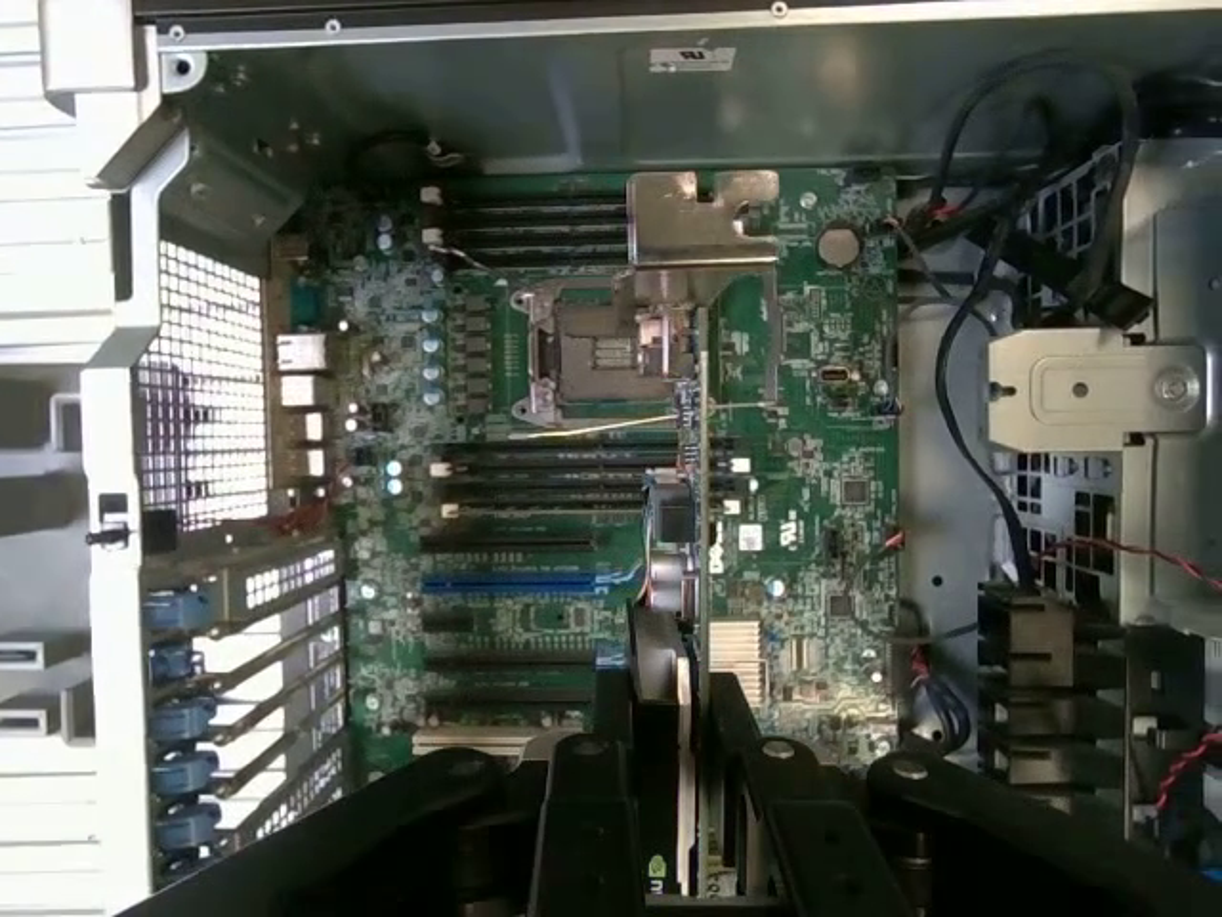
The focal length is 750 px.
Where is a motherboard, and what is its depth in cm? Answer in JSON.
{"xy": [604, 415], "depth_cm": 37.9}
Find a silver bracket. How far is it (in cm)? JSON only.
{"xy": [1072, 390], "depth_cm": 28.7}
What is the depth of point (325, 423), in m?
0.379
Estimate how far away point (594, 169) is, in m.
0.374
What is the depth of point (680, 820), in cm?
13.1
